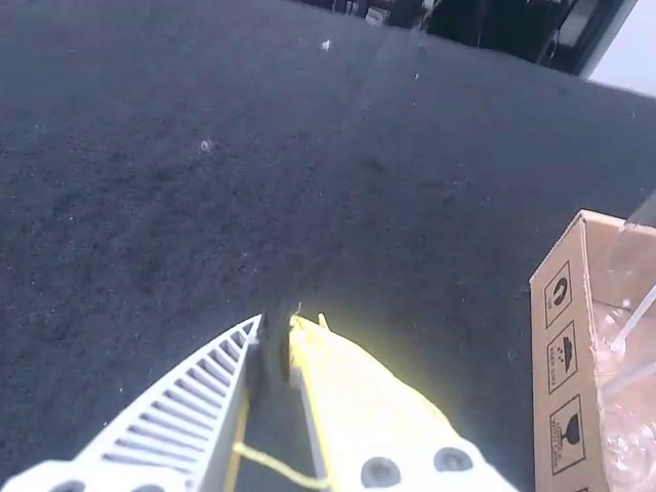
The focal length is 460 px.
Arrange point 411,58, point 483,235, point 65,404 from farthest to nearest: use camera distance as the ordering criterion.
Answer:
1. point 411,58
2. point 483,235
3. point 65,404

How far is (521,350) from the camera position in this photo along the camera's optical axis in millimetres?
216

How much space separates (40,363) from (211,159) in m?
0.140

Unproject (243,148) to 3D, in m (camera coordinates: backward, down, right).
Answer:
(-0.285, -0.058, -0.045)

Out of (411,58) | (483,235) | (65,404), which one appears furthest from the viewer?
(411,58)

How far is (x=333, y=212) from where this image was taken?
0.848ft

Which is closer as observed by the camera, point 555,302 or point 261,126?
point 555,302

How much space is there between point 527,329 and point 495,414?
0.157 ft

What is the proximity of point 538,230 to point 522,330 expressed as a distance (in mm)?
73

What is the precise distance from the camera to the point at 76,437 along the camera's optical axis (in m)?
0.177

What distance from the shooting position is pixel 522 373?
0.688 ft

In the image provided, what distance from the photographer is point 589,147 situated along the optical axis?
32.6cm

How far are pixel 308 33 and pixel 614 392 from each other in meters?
0.325

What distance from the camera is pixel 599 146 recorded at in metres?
0.328

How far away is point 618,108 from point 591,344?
0.273m

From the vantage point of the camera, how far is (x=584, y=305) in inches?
7.15

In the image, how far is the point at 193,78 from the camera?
1.079 feet

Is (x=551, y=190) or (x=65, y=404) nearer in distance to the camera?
(x=65, y=404)

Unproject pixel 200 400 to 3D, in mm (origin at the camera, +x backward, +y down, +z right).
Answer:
(-93, 32, -23)

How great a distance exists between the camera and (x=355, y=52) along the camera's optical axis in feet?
1.205

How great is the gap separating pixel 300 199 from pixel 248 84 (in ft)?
0.380

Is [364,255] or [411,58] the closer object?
[364,255]

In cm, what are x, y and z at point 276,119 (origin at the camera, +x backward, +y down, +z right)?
(-30.5, -8.1, -2.7)
